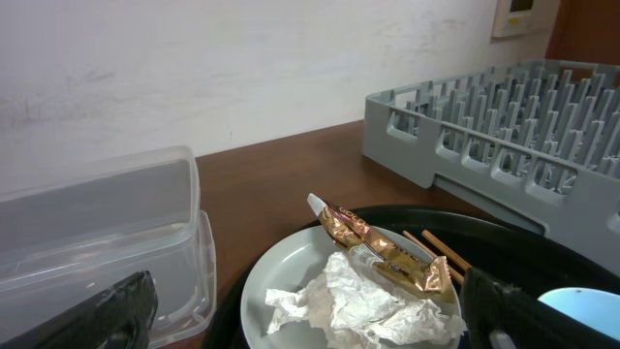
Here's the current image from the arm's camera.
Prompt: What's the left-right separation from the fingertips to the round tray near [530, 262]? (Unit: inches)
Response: 8.9 inches to the right or so.

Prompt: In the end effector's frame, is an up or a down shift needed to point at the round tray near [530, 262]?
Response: It's down in the gripper's frame.

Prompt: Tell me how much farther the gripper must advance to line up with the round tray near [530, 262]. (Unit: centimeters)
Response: Around 17.7 centimeters to go.

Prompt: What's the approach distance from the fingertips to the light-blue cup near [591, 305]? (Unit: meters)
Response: Approximately 0.064 meters.

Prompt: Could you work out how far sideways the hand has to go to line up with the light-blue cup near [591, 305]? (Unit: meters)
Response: Something like 0.170 meters to the right.

